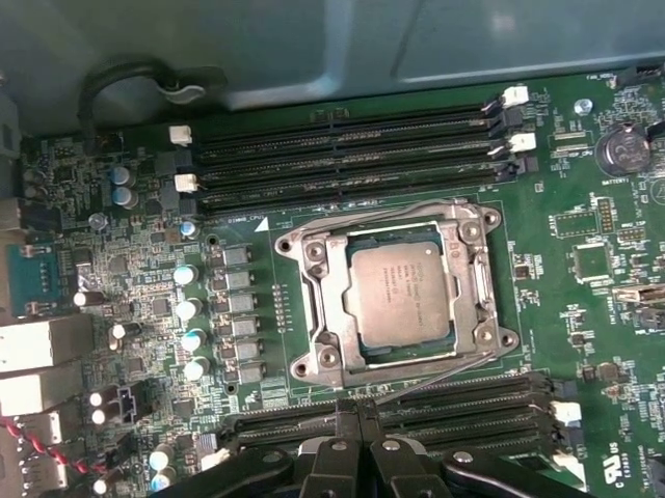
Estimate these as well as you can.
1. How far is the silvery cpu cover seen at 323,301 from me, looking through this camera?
17.9 centimetres
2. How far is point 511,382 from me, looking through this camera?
18.0 centimetres
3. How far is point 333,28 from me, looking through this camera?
13.9 centimetres
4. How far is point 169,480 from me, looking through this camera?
17.3 centimetres
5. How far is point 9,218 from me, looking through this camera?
15.8 centimetres
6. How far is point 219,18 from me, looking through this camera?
12.9 centimetres
